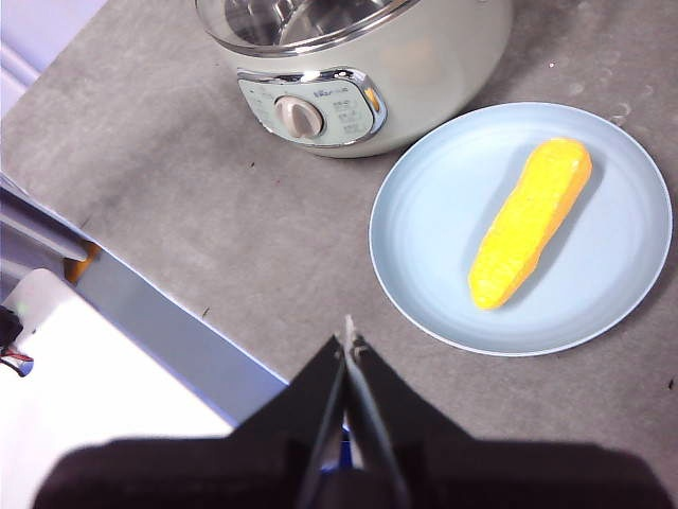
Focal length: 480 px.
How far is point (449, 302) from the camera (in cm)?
34.1
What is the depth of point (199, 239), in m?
0.463
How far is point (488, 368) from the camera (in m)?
0.317
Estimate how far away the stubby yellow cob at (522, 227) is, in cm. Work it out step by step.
Real size: about 13.1 cm
Edge pixels: (477, 304), (574, 140)
Size in pixels = sqrt((574 - 477)^2 + (304 - 140)^2) = 191 px
Distance from the camera = focal length * real size / size in pixels = 480 * 13.1 / 191 = 32.9 cm
